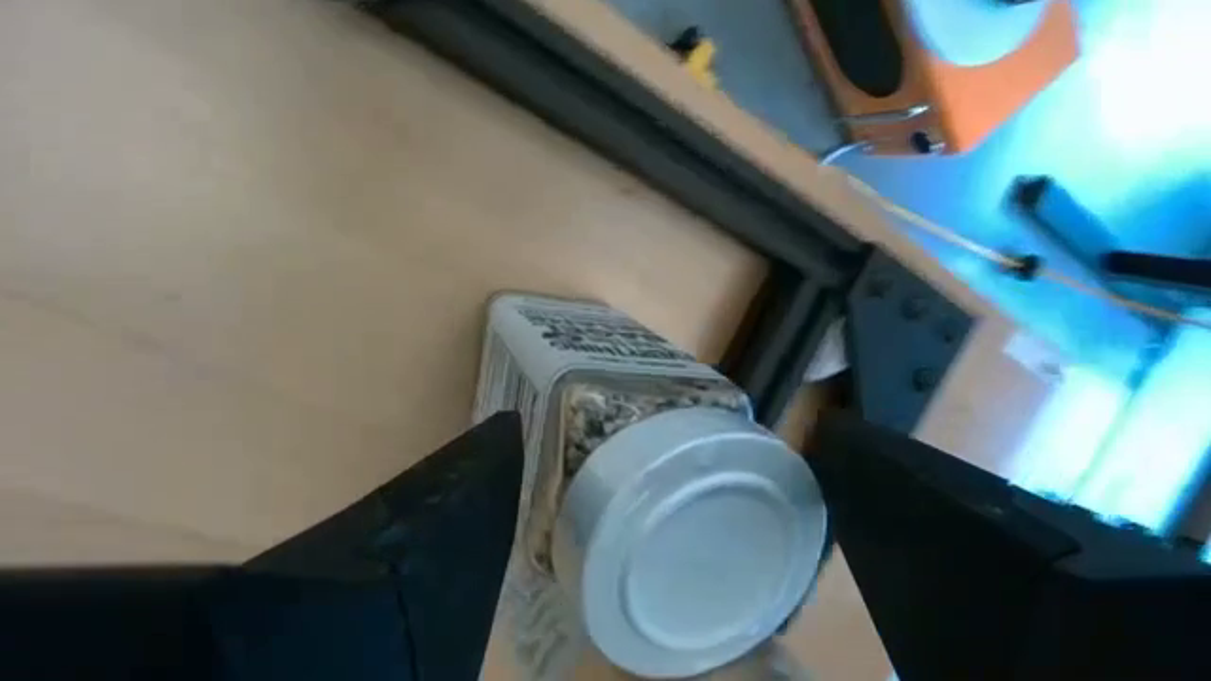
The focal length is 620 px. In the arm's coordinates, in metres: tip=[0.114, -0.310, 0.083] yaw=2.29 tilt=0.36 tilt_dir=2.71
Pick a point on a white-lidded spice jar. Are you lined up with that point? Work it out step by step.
White-lidded spice jar: at (691, 540)
Going straight down, the gripper lands at: (665, 448)
Offset right in the picture ≈ -0.003 m
Offset up in the picture ≈ -0.008 m
Picture right, in the arm's axes = (cos(yaw), sin(yaw)) = (cos(2.29), sin(2.29)) = (-0.659, 0.752)
Picture up, in the arm's axes = (-sin(yaw), cos(yaw)) = (-0.752, -0.659)
Move = offset right × picture right + offset up × picture up = -0.003 × (-0.659, 0.752) + (-0.008) × (-0.752, -0.659) = (0.008, 0.003) m
Goal = tip + move = (0.114, -0.310) + (0.008, 0.003) = (0.122, -0.307) m
Distance to move = √(0.008² + 0.003²) = 0.009 m
Lined up (within 0.02 m)? 0.009 < 0.02, so yes
